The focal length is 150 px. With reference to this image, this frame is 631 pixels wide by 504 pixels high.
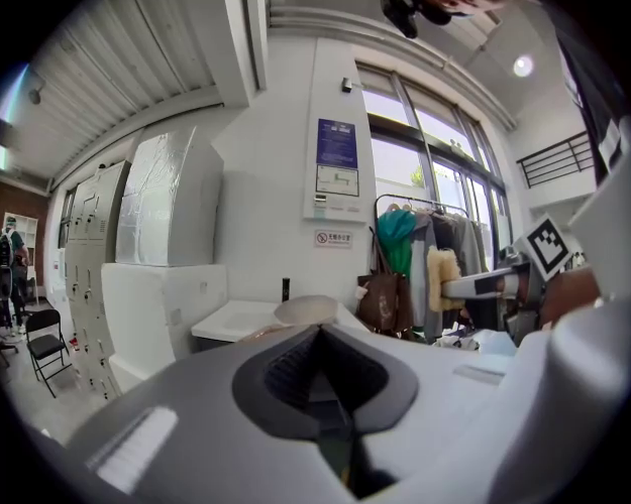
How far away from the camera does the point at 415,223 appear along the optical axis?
84.1 cm

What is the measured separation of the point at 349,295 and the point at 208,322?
0.818 m

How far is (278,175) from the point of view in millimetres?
962

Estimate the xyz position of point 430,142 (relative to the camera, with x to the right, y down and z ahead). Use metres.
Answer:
(1.510, -1.442, 1.461)

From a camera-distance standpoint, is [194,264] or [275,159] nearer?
[194,264]

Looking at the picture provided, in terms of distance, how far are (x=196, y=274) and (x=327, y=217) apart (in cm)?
78.9

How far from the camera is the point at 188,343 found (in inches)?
17.68

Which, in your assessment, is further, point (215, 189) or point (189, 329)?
point (215, 189)

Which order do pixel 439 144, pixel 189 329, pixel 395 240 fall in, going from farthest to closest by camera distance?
pixel 439 144 > pixel 395 240 > pixel 189 329

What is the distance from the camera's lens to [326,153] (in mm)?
978

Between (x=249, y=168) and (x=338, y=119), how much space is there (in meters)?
0.828

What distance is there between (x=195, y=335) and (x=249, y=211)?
758 millimetres

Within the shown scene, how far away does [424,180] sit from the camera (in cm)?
154.5

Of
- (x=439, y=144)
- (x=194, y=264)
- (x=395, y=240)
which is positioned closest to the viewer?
(x=194, y=264)

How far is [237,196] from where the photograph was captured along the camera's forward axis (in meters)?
0.918

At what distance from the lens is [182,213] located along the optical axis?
0.532 metres

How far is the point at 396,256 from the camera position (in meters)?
0.948

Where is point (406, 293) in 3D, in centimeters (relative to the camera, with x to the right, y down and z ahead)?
(43.2, 19.9, 64.9)

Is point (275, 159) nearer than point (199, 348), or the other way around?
point (199, 348)

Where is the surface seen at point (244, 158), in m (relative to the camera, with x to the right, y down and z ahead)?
(-0.506, -0.673, 0.937)

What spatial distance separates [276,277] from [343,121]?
1.332 meters

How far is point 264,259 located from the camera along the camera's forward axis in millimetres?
927

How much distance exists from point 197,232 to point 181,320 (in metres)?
0.430
